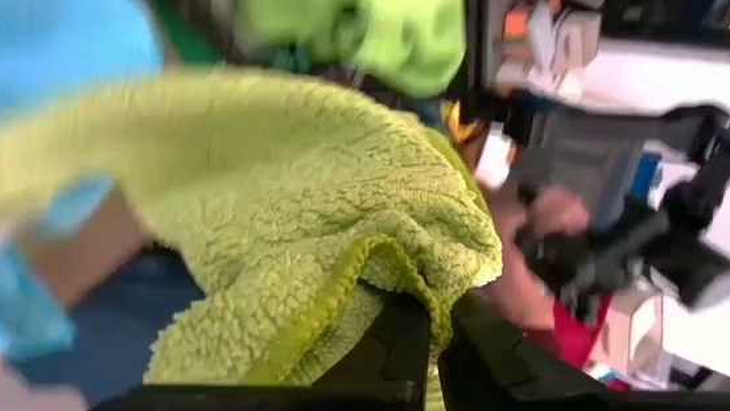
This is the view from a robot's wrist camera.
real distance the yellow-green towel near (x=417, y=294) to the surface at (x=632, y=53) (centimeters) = 361.1
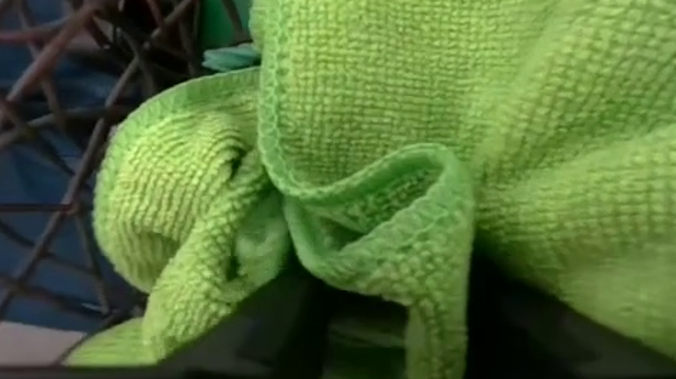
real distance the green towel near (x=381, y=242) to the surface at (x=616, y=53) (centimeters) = 4.5
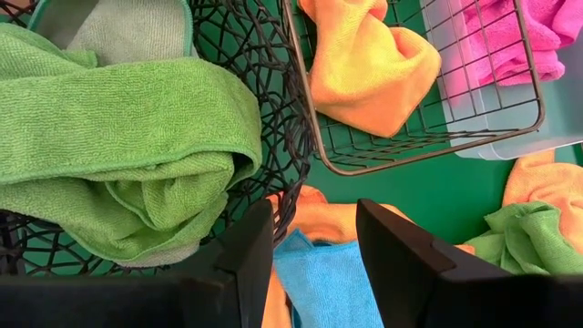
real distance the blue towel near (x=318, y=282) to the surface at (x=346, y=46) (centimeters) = 23.1
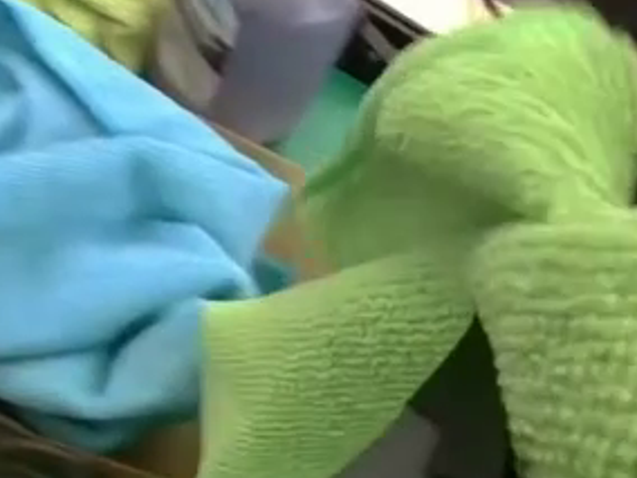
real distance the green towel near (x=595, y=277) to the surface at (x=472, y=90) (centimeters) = 3.0
